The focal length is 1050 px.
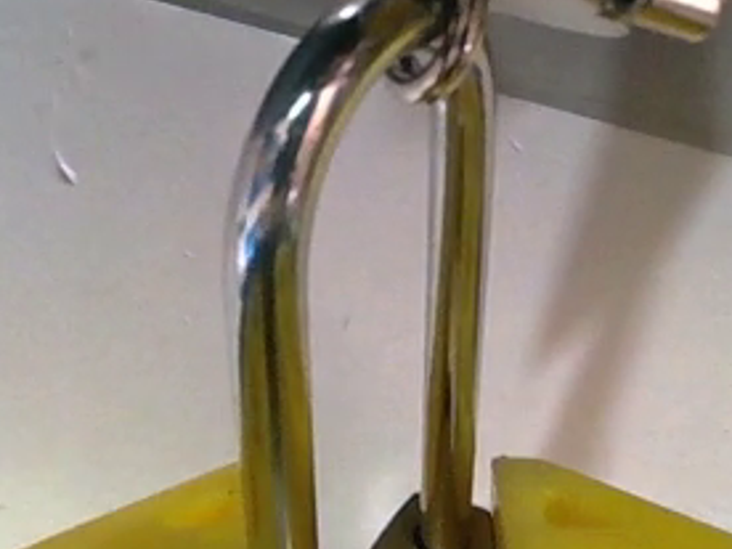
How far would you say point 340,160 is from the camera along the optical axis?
0.382 feet

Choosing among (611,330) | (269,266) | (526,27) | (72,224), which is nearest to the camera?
(269,266)

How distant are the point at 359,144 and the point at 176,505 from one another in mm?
48

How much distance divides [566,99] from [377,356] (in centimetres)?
3.6

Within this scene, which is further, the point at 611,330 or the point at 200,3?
the point at 611,330

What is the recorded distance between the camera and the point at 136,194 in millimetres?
110

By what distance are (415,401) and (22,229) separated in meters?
0.048

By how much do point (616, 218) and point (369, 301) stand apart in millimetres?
33

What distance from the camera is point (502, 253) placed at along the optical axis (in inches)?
4.87

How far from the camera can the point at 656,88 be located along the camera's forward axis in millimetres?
99

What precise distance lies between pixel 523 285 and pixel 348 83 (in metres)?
0.070

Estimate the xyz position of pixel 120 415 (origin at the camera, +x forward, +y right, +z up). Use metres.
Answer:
(0.112, -0.026, -0.014)

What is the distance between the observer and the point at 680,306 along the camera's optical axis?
0.434 ft

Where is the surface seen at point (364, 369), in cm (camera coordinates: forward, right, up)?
(12.0, 0.0, -1.0)

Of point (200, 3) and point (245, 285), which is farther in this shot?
point (200, 3)

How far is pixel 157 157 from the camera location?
0.110 meters

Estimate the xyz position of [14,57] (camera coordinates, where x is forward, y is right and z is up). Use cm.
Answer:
(10.4, -3.6, 2.2)

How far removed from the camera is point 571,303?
127mm

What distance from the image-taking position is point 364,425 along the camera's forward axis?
121mm

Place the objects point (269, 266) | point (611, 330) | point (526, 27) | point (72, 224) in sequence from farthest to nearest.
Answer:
point (611, 330), point (72, 224), point (526, 27), point (269, 266)

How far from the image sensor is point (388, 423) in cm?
12.2

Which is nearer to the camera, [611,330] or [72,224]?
[72,224]
